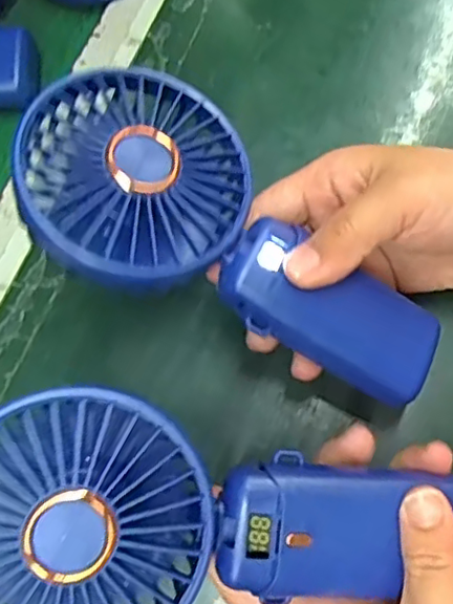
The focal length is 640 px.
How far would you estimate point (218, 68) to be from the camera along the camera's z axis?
359 millimetres

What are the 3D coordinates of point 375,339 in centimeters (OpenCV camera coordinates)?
(6.2, 1.5, 26.3)

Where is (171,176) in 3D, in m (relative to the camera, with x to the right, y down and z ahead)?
(-0.020, -0.047, 0.241)

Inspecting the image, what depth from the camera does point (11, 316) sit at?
12.97 inches

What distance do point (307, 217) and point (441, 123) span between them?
115 millimetres

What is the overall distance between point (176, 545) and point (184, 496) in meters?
0.015

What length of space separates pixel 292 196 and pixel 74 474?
140mm

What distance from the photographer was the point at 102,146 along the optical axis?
24.0cm

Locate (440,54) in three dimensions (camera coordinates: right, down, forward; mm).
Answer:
(123, -142, 350)

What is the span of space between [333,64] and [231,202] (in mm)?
150

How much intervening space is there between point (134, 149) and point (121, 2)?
18.9 cm

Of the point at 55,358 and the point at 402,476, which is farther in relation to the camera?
the point at 55,358

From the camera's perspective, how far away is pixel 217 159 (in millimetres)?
253

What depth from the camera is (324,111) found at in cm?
34.4

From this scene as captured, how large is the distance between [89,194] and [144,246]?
0.027 metres

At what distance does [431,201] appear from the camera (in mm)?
239

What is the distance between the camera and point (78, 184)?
0.765 ft

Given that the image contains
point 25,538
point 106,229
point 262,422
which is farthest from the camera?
point 262,422

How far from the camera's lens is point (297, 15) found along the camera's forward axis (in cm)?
36.6

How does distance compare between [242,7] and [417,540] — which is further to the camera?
[242,7]

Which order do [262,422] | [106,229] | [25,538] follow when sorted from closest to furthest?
[25,538]
[106,229]
[262,422]

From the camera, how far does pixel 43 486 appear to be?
20.8 centimetres

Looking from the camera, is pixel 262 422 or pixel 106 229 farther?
pixel 262 422
